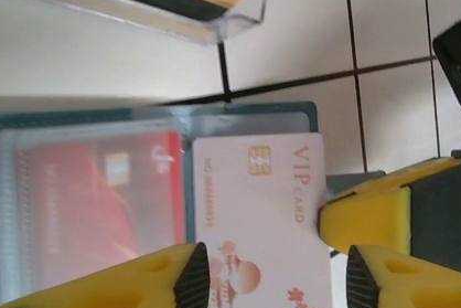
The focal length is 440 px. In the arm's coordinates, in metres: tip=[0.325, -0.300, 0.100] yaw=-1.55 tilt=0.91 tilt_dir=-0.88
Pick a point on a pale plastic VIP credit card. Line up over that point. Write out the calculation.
Pale plastic VIP credit card: at (259, 183)
Spot straight below the gripper: (115, 215)
Error right in the image ≈ 0.053 m
Error up in the image ≈ 0.007 m
Image right, in the arm's axes = (cos(yaw), sin(yaw)) = (cos(-1.55), sin(-1.55)) = (0.021, -1.000)
Image up, in the arm's axes = (-sin(yaw), cos(yaw)) = (1.000, 0.021)
Move = error right × image right + error up × image up = 0.053 × (0.021, -1.000) + 0.007 × (1.000, 0.021) = (0.008, -0.053) m
New position = tip + move = (0.325, -0.300) + (0.008, -0.053) = (0.333, -0.353) m
Length of the move = √(0.008² + (-0.053)²) = 0.054 m
Lined up to begin with (within 0.02 m)? 0.054 ≥ 0.02, so no
